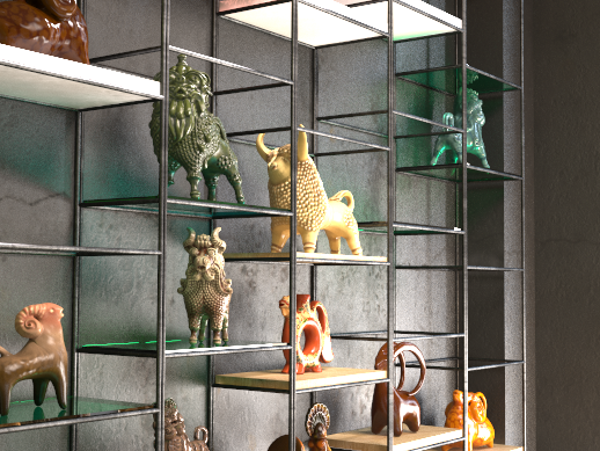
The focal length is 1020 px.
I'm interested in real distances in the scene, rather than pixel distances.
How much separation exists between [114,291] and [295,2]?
2.88 ft

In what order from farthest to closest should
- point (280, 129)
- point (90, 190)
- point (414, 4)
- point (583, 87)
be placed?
point (583, 87) → point (414, 4) → point (280, 129) → point (90, 190)

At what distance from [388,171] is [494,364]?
0.95 m

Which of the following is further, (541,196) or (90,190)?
(541,196)

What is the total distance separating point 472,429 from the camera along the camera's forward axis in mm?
3609

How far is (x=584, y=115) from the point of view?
13.4 ft

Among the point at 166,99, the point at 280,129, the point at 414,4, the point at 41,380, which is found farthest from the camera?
the point at 414,4

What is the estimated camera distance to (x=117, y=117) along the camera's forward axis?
2.47 m

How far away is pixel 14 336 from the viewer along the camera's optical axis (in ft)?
7.18

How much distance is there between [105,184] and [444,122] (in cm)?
156

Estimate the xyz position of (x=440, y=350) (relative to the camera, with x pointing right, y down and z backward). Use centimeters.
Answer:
(52, 47, -387)

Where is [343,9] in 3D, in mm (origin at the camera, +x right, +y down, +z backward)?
(119, -596, -2854)

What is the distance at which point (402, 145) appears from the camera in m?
3.67

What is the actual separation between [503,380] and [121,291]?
6.25ft

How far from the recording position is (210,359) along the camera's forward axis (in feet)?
8.96

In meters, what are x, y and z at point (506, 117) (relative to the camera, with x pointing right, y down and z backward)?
(0.78, -0.41, -3.97)

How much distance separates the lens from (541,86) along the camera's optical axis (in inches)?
165

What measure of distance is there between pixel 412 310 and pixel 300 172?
1107 mm

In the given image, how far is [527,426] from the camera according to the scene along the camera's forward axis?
13.3 ft

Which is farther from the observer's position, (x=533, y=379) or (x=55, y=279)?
(x=533, y=379)

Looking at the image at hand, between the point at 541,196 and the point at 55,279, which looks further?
the point at 541,196

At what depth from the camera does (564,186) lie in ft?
13.5

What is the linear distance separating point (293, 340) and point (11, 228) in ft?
2.58
